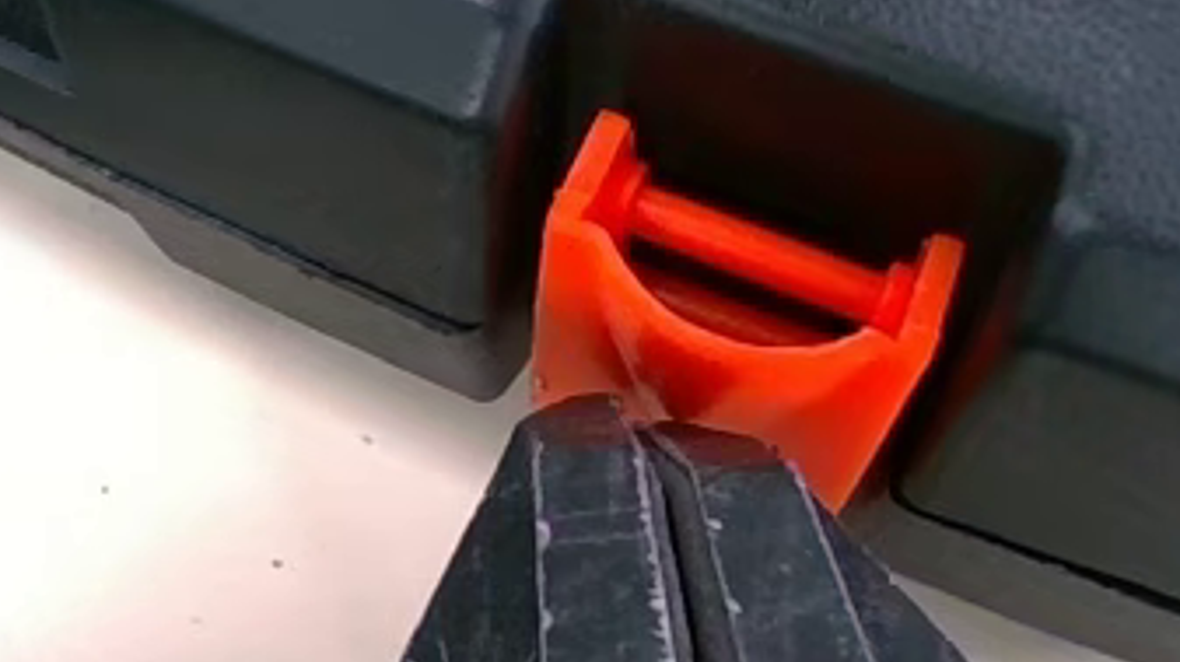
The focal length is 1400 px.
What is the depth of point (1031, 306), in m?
0.088
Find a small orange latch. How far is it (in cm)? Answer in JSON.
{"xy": [681, 309], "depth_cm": 10.1}
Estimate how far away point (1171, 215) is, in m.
0.086
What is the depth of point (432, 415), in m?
0.152
